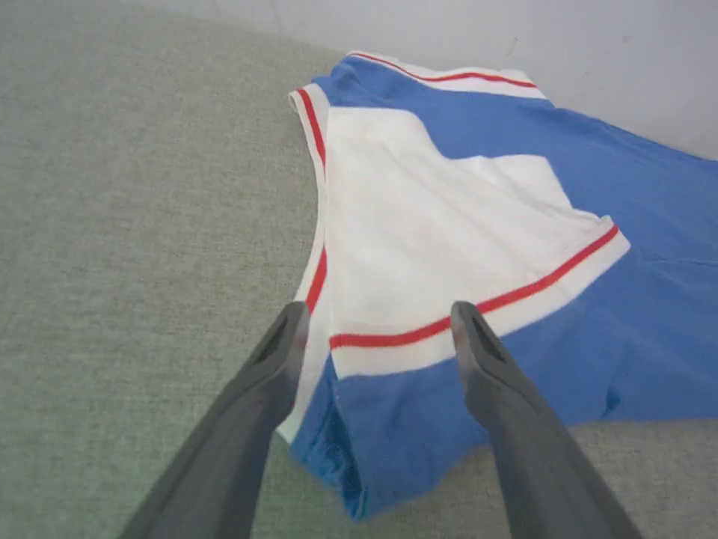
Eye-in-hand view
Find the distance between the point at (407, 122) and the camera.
Looks like 211mm.
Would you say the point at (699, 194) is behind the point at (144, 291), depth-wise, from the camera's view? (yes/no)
yes
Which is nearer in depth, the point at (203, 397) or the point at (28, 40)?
The point at (203, 397), it seems.
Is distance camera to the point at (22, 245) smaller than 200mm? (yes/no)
yes
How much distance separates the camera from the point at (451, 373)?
Close to 135mm.
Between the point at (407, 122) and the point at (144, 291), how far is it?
158mm or so.
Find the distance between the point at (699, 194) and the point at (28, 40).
485mm
